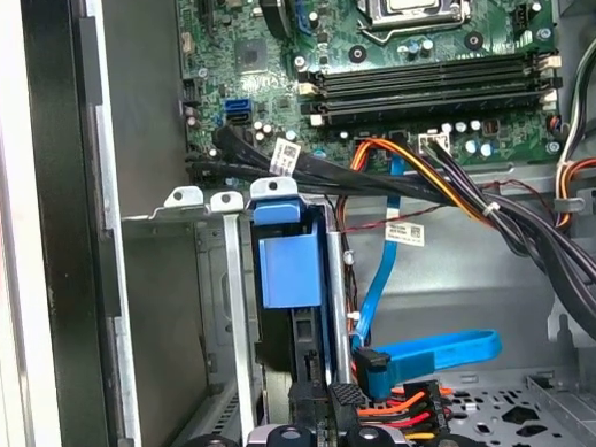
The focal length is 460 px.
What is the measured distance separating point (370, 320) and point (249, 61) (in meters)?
0.188

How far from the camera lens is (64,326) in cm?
15.8

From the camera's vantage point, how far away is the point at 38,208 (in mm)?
159

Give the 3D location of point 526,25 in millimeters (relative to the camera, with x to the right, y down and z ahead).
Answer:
(146, -126, 290)

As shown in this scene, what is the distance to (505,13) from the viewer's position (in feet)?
0.967

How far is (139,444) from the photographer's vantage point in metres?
0.164

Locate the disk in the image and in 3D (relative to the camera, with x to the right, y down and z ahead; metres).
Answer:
(285, 282), at (-0.005, 0.022, 0.168)

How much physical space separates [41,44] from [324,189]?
14.4 cm

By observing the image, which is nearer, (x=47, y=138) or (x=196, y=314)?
(x=47, y=138)

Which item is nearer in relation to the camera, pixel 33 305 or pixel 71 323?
pixel 71 323

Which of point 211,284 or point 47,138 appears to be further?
point 211,284

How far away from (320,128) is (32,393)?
0.989 ft

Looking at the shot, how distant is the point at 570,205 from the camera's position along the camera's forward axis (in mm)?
264

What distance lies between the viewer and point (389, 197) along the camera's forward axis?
26.5 centimetres

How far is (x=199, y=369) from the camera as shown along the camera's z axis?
0.301m

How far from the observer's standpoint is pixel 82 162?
15.7cm

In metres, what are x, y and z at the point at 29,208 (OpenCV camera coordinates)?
(-0.208, -0.012, 0.348)

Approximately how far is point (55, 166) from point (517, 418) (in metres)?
0.271
